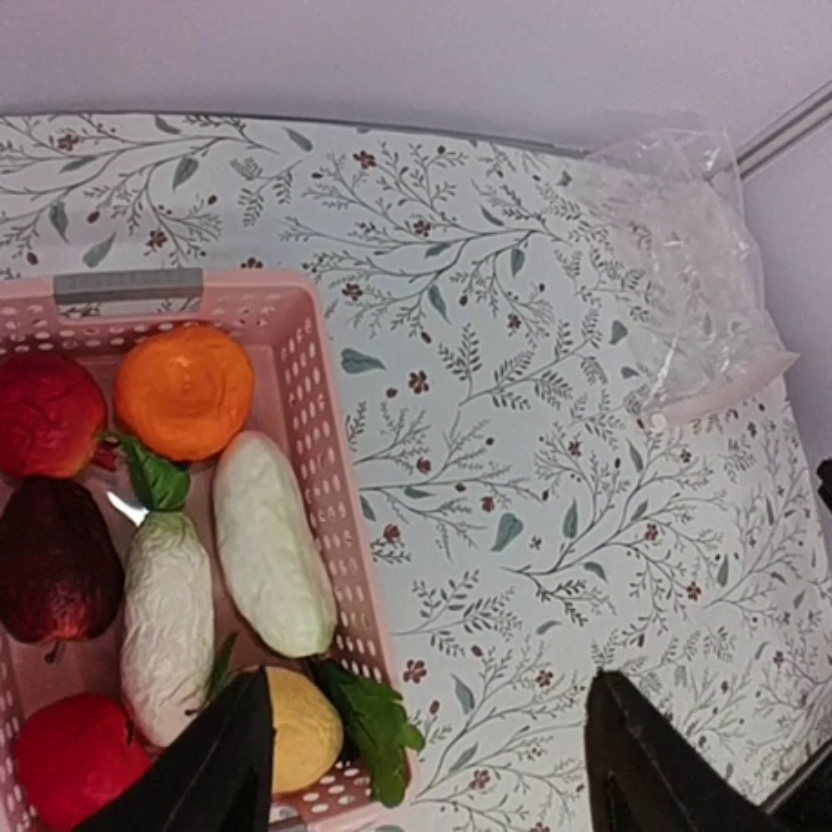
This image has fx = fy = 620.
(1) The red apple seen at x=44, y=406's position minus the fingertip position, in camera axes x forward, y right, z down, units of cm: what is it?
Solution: (17.0, -18.8, -4.3)
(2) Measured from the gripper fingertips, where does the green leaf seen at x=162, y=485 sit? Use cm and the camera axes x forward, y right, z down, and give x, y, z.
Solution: (21.7, -14.4, 0.1)
